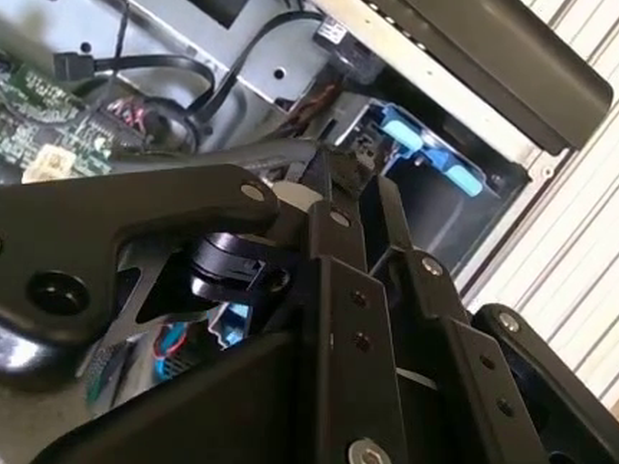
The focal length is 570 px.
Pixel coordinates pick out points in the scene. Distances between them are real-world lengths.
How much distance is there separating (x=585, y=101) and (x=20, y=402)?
206mm

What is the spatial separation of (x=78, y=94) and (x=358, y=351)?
0.29 m

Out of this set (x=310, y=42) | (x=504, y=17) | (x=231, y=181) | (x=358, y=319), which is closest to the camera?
(x=358, y=319)

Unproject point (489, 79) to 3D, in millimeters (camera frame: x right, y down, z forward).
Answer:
(64, -55, 199)

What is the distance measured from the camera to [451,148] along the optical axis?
219 millimetres

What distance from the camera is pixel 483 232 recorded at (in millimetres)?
226

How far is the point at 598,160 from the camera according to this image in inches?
15.75

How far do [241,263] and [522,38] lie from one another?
145 mm

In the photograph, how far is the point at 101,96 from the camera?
32.1 cm

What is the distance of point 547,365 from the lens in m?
0.10

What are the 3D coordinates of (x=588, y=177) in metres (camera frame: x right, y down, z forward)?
(0.203, -0.040, 0.403)

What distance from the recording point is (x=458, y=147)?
8.60 inches

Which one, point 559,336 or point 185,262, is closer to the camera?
point 185,262

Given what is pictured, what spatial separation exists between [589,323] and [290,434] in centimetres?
43.5

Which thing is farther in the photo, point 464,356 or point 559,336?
point 559,336

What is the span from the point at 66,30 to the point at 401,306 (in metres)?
0.29

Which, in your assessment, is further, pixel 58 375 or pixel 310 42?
pixel 310 42

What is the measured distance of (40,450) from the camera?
63 millimetres

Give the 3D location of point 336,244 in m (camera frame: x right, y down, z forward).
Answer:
(0.005, 0.002, 0.110)

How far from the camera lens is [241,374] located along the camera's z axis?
7.7cm

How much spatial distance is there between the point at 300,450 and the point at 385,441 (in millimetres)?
10

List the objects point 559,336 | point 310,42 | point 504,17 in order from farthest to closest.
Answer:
point 559,336, point 310,42, point 504,17

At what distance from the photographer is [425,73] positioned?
7.69 inches
